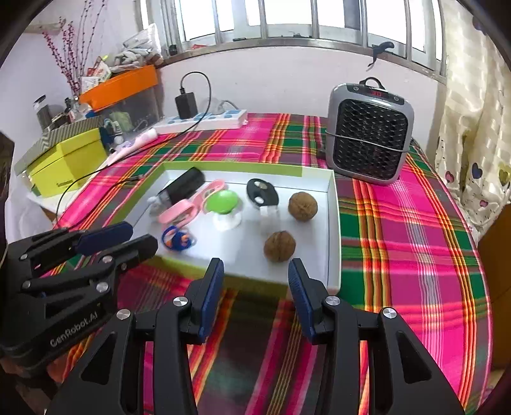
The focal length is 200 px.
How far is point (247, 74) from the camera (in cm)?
46.5
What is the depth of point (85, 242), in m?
0.110
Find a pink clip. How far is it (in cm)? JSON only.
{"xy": [199, 199], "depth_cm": 23.5}
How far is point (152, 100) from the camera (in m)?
0.524
